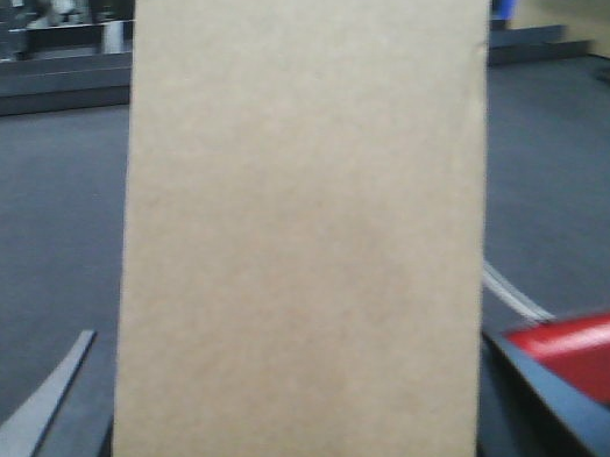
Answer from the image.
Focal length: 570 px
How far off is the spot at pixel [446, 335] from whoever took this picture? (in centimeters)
8.4 centimeters

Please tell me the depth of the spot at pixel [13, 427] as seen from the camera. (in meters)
0.081 meters

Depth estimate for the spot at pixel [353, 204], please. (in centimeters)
8.2 centimeters

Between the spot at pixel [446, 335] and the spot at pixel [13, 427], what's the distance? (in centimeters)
6.3 centimeters

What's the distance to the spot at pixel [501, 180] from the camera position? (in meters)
0.899 meters

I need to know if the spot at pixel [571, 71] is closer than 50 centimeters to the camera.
no

